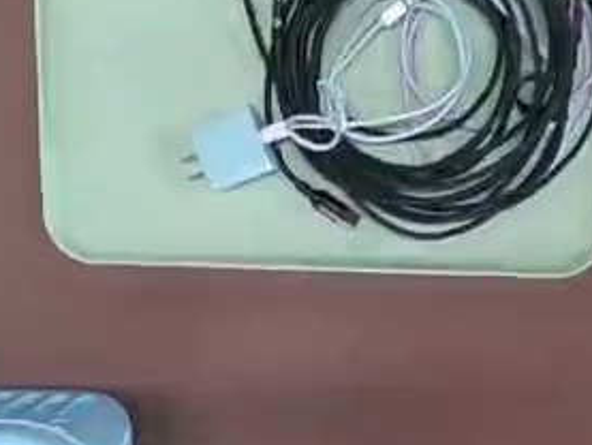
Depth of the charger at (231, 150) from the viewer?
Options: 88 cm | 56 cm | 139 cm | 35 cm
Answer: 56 cm
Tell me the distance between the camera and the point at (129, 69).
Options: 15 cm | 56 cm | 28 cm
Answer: 56 cm
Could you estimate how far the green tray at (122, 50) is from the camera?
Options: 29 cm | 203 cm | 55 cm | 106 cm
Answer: 55 cm
